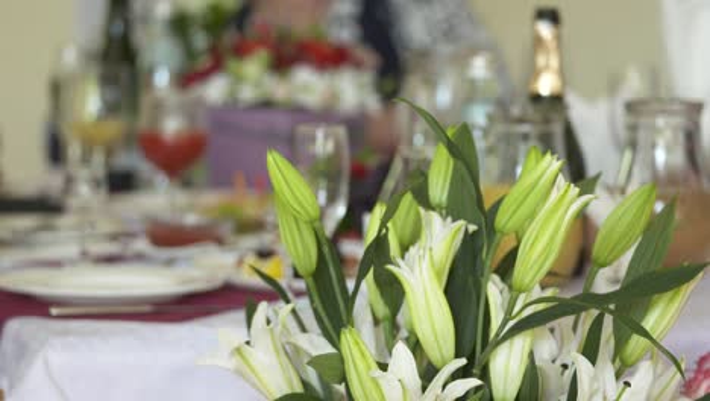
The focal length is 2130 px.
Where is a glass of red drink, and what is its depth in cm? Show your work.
Position in the image: (172, 135)
Opposite edges: (170, 90), (173, 214)
Size in pixels = sqrt((173 - 170)^2 + (214 - 90)^2) = 124 px
Actual size ≈ 15.9 cm
Depth = focal length * actual size / size in pixels = 2130 * 15.9 / 124 = 273.1 cm
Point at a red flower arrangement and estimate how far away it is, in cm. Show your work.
Position in the image: (276, 53)
Opposite edges: (184, 75), (363, 56)
Size in pixels = sqrt((363 - 184)^2 + (75 - 56)^2) = 180 px
Actual size ≈ 27.7 cm
Depth = focal length * actual size / size in pixels = 2130 * 27.7 / 180 = 327.8 cm
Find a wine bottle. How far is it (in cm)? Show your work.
Position in the image: (556, 110)
Opposite edges: (543, 6), (577, 274)
Size in pixels = sqrt((577 - 543)^2 + (274 - 6)^2) = 270 px
Actual size ≈ 25.3 cm
Depth = focal length * actual size / size in pixels = 2130 * 25.3 / 270 = 199.6 cm
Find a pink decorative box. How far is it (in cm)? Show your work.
Position in the image: (258, 137)
Opposite edges: (207, 151), (361, 116)
Size in pixels = sqrt((361 - 207)^2 + (151 - 116)^2) = 158 px
Actual size ≈ 24.5 cm
Depth = focal length * actual size / size in pixels = 2130 * 24.5 / 158 = 330.3 cm
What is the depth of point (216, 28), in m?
3.907
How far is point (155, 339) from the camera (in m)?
1.748
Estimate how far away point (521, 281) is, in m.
1.514
